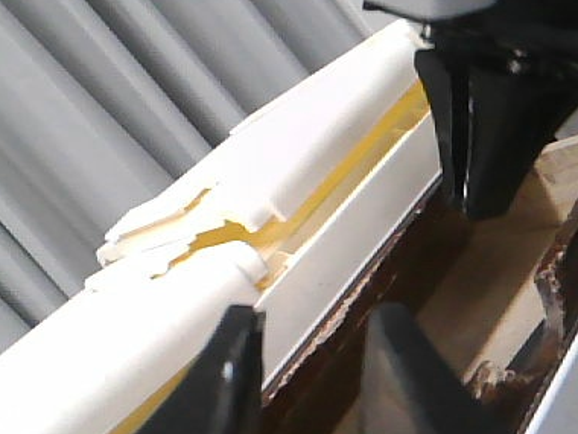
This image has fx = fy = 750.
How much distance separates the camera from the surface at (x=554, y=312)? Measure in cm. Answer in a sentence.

From the viewpoint of this photo, the surface at (x=554, y=312) is 27.7 centimeters away.

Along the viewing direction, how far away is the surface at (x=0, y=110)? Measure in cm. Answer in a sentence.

The estimated depth of the surface at (x=0, y=110) from the camera is 82.3 centimeters.

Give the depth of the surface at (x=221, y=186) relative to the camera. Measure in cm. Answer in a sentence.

In this image, the depth of the surface at (x=221, y=186) is roughly 37.6 centimeters.

